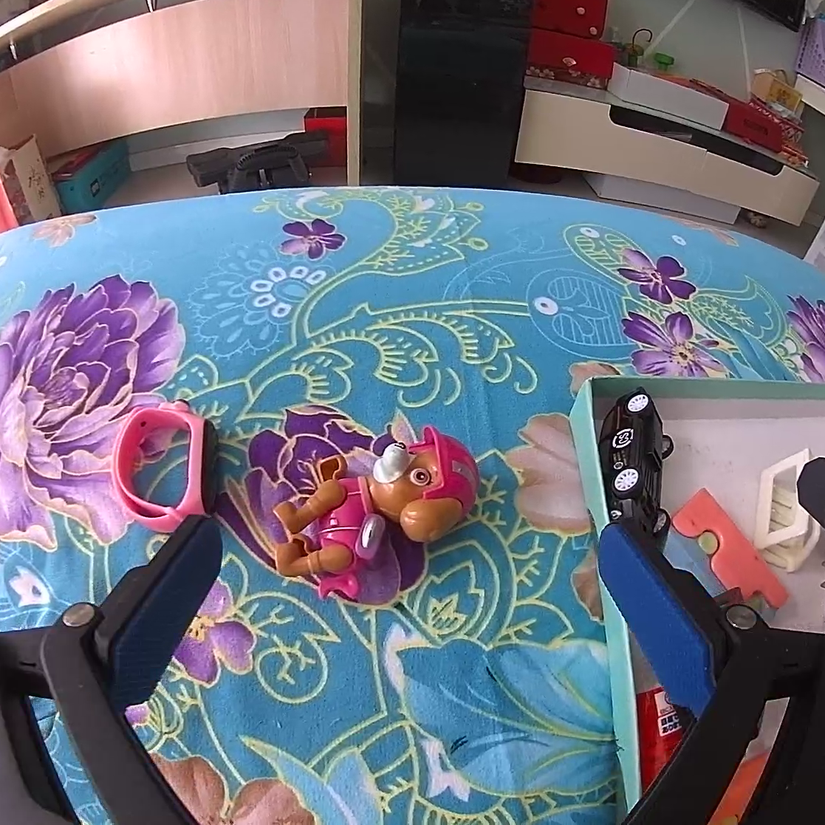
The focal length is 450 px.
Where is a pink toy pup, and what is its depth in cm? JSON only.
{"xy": [420, 486], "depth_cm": 15.8}
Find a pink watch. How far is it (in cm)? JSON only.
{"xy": [174, 416], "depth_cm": 18.7}
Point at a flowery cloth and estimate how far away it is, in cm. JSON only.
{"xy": [346, 320], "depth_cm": 24.4}
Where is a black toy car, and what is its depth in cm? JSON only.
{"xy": [634, 443], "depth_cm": 16.4}
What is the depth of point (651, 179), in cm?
116.3
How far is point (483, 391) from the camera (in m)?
0.22
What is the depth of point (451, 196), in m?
0.33
